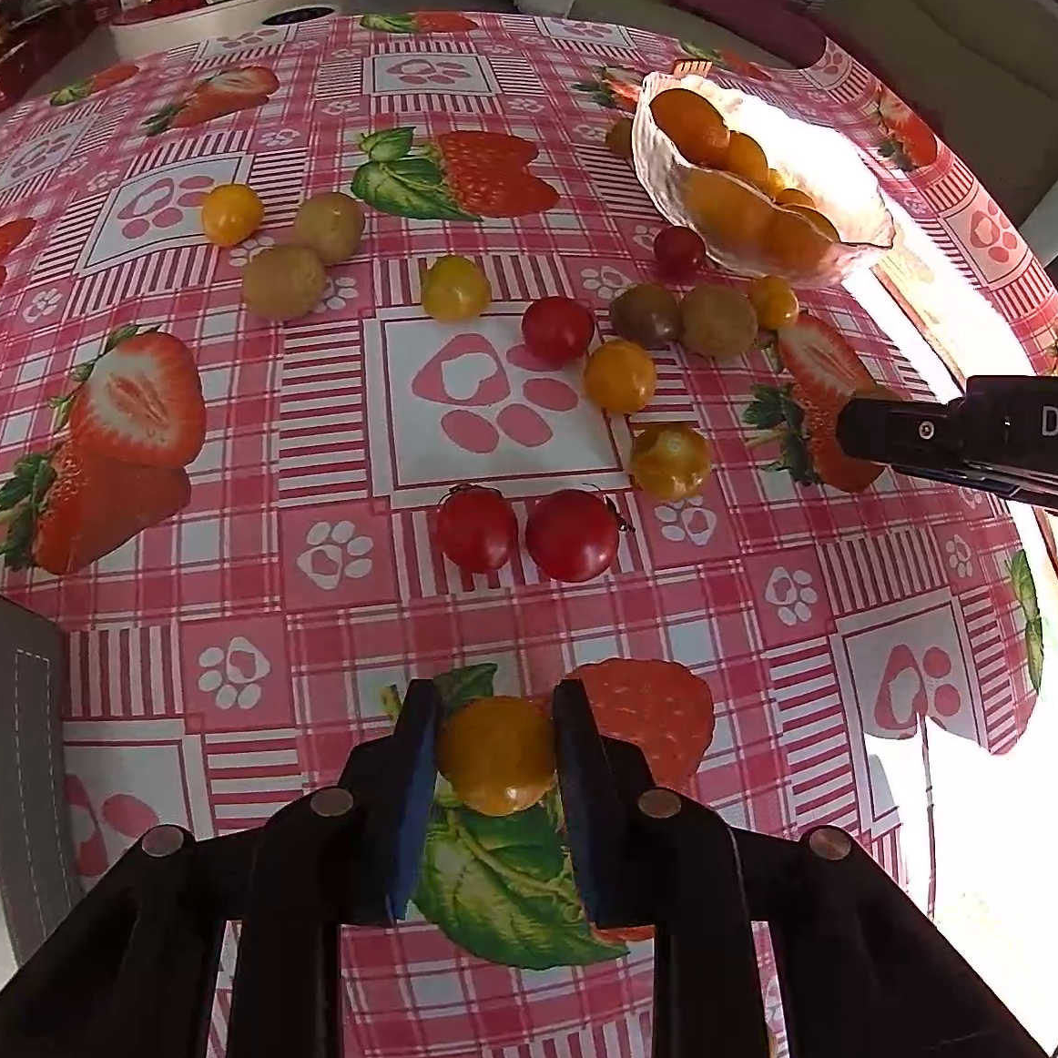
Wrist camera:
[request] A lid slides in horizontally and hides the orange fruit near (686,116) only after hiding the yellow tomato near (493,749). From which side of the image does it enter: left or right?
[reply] left
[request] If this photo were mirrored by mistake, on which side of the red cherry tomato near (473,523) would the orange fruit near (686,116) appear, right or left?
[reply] left
